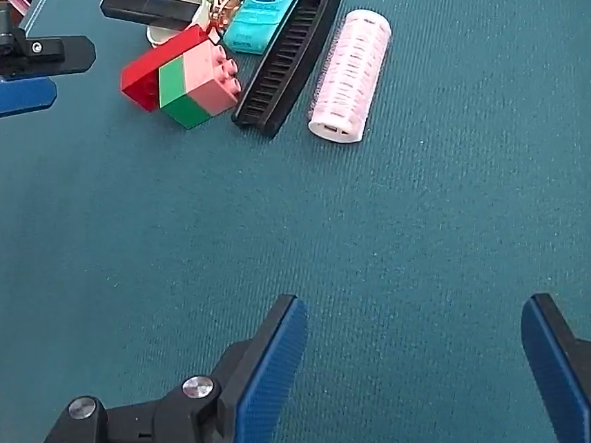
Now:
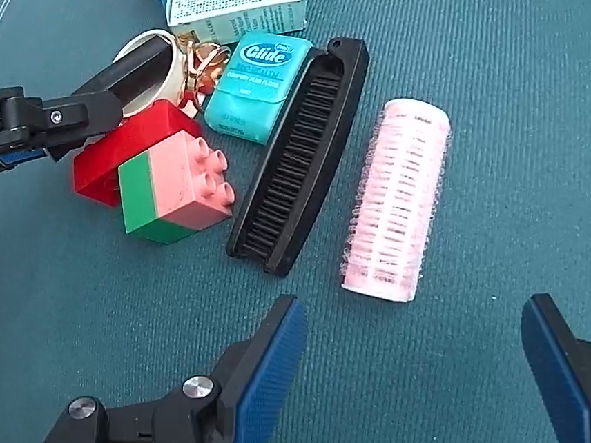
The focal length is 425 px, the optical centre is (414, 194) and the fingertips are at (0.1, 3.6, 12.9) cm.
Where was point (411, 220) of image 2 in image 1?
[357, 80]
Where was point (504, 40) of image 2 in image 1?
out of view
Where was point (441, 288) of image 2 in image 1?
[383, 136]
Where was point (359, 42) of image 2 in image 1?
out of view
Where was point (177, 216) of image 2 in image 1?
[199, 93]
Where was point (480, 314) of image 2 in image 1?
[412, 154]
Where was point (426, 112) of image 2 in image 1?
[372, 17]
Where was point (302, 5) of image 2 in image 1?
out of view
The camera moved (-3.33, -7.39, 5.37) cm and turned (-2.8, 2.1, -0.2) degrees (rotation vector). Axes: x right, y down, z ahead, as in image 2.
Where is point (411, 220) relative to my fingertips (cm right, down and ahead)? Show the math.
Same point in image 1: (357, 80)
Lens distortion: small
With the camera's turn undone = (357, 80) rotated by (2.8, -2.1, 0.2) degrees = (341, 56)
Parallax in y = 56 − 220 = -164 px
Pixels from centre = 56 − 194 = -138 px
Depth = (focal length × move down − pixels from centre × move ahead) ÷ parallax = (425 × (-7.39) − (-138) × 5.37) ÷ (-164) = (-3140.75 − (-741.06)) ÷ (-164) = -2399.69 ÷ (-164) = 14.6 cm
Right of the camera = (x − centre x) × depth ÷ focal length = (411 − 414) × 14.6 ÷ 425 = -0.1 cm
Down from the camera = (y − centre y) × depth ÷ focal length = (220 − 194) × 14.6 ÷ 425 = 0.9 cm
From the fingertips = (right, down, depth) − fingertips = (-0.1, 0.9, 14.6) − (0.1, 3.6, 12.9) = (-0.2, -2.7, 1.7) cm
Would closing now pinch that exact spot? no
